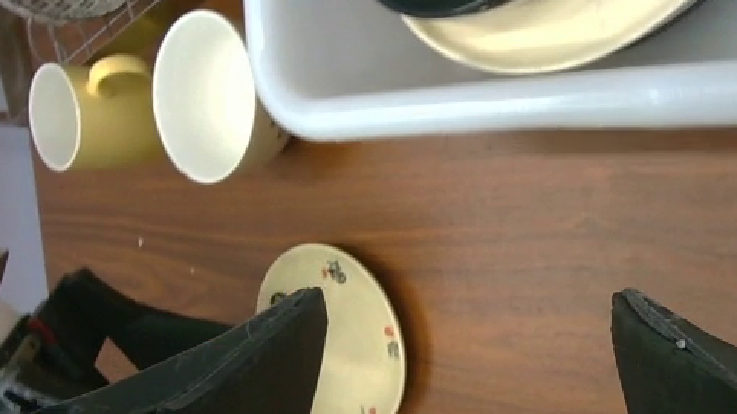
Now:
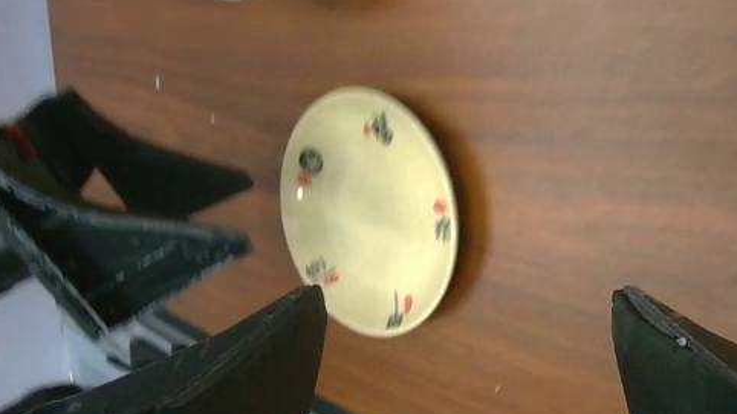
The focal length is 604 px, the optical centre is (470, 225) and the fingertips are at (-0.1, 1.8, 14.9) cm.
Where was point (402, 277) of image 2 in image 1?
[365, 393]
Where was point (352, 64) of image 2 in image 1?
[306, 223]
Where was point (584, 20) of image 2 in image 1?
[478, 181]
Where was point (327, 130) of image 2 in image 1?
[292, 275]
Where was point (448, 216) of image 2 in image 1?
[396, 338]
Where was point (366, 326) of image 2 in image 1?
out of view
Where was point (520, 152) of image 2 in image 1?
[445, 283]
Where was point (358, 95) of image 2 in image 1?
[314, 248]
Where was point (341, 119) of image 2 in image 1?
[302, 266]
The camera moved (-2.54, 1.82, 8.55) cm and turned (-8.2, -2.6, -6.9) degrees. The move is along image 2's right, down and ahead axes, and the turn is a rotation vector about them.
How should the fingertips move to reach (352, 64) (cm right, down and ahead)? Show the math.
In image 1: (306, 223)
Lens distortion: small
Without the rotation = (306, 223) rotated by (8.2, 2.6, 6.9) degrees = (340, 118)
Shift in y = 118 - 64 = 54 px
Pixels from centre = 118 - 225 = -107 px
Depth = (focal length × move down - pixels from centre × move ahead) / shift = (604 × 1.82 - (-107) × 8.55) / 54 = (1099.28 - (-914.85)) / 54 = 2014.13 / 54 = 37.3 cm
Right of the camera = (x - centre x) × depth / focal length = (352 - 470) × 37.3 / 604 = -7.3 cm
Down from the camera = (y - centre y) × depth / focal length = (64 - 225) × 37.3 / 604 = -9.9 cm
From the fingertips = (right, down, depth) - fingertips = (-7.3, -9.9, 37.3) - (-0.1, 1.8, 14.9) = (-7.2, -11.7, 22.4) cm
Between the fingers? no
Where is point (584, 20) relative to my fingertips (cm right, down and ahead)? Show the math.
In image 1: (478, 181)
Lens distortion: small
Without the rotation = (478, 181) rotated by (8.2, 2.6, 6.9) degrees = (517, 96)
Shift in y = 96 - 20 = 76 px
Pixels from centre = 96 - 225 = -129 px
Depth = (focal length × move down - pixels from centre × move ahead) / shift = (604 × 1.82 - (-129) × 8.55) / 76 = (1099.28 - (-1102.95)) / 76 = 2202.23 / 76 = 29.0 cm
Right of the camera = (x - centre x) × depth / focal length = (584 - 470) × 29.0 / 604 = 5.5 cm
Down from the camera = (y - centre y) × depth / focal length = (20 - 225) × 29.0 / 604 = -9.8 cm
From the fingertips = (right, down, depth) - fingertips = (5.5, -9.8, 29.0) - (-0.1, 1.8, 14.9) = (5.6, -11.6, 14.1) cm
Between the fingers? no
